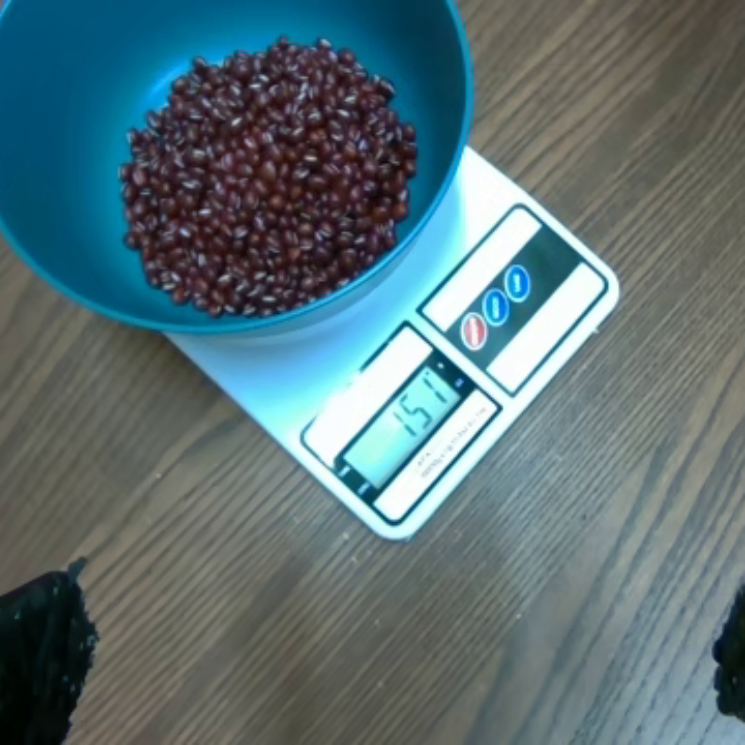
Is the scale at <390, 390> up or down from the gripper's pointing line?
down
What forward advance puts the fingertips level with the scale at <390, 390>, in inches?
7.1 inches
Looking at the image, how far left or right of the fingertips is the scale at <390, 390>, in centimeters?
1.2 centimeters to the left
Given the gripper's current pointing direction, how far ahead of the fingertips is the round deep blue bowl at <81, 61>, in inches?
8.3 inches
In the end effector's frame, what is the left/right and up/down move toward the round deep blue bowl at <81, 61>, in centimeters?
13.0 centimeters to the left and 6.8 centimeters up
